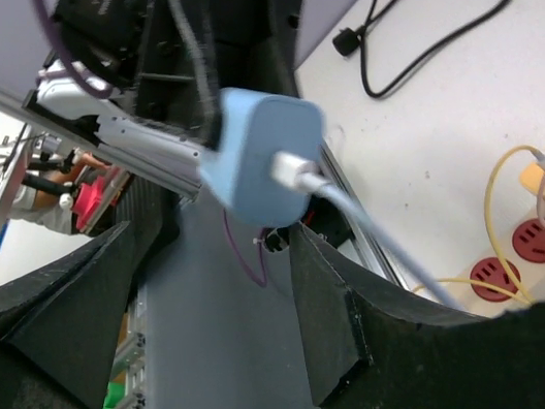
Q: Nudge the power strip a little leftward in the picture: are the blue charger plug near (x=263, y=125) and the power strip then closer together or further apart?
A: closer together
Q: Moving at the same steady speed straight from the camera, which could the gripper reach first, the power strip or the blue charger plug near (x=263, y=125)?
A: the blue charger plug
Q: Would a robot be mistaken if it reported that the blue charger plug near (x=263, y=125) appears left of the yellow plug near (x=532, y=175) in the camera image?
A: no
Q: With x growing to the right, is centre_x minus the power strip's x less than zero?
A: yes
